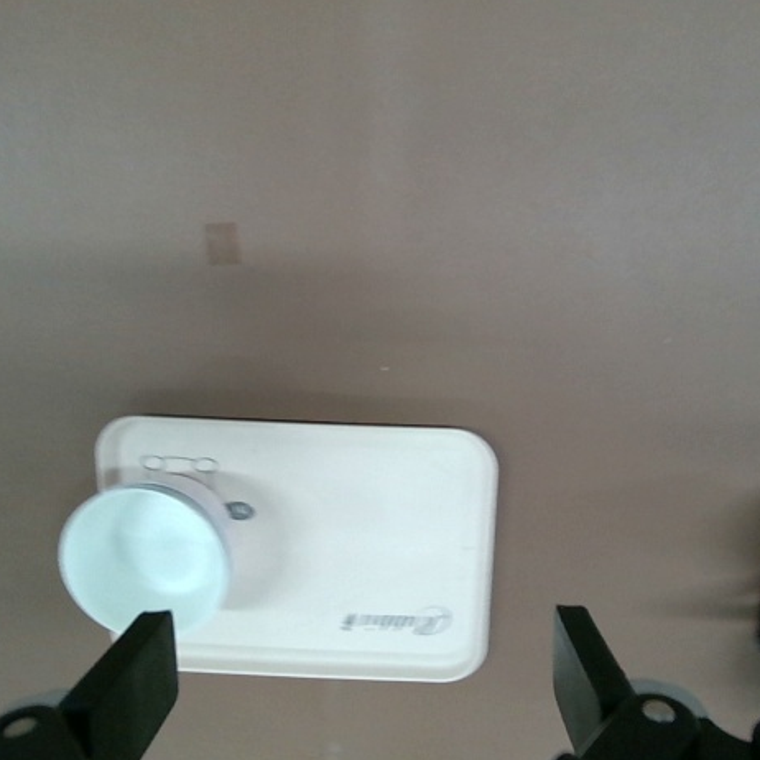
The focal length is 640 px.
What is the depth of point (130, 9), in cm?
42.6
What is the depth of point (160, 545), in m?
0.498
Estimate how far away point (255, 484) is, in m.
0.500
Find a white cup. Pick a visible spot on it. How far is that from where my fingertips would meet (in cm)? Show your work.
Where the fingertips would meet: pixel (368, 619), depth ≈ 16.4 cm
White cup: pixel (145, 545), depth ≈ 49.8 cm
Forward = object depth - fingertip depth = 49.8 - 16.4 = 33.4 cm
Right of the fingertips ≈ -19.6 cm
Down from the fingertips ≈ 6.9 cm
Total distance = √(forward² + right² + down²) = √(33.4² + (-19.6)² + 6.9²) = 39.3 cm
